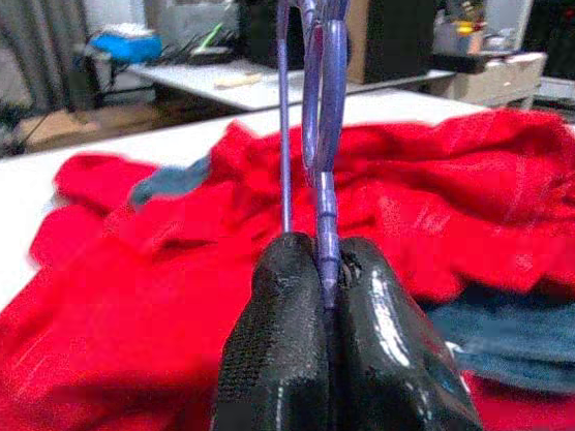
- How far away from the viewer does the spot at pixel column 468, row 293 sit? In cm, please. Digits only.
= 24.8
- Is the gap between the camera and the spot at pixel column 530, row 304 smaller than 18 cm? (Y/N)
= N
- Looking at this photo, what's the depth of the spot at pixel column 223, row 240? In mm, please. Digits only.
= 240
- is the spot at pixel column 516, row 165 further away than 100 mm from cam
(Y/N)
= Y
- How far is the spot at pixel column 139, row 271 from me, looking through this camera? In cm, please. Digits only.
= 23.7
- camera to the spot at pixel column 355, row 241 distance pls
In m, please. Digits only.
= 0.086
